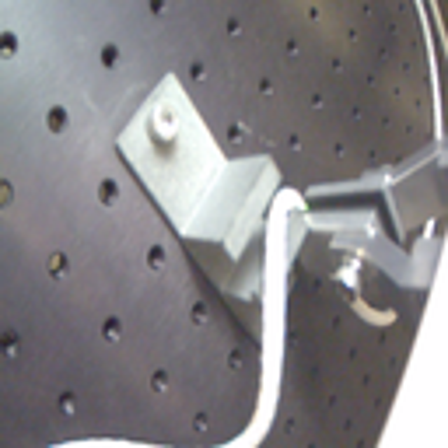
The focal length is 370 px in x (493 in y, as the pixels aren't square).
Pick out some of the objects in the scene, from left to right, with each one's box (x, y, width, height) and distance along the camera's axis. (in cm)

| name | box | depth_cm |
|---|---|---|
| silver metal bracket | [116, 74, 164, 266] | 12.6 |
| silver metal bolt | [150, 102, 28, 45] | 12.2 |

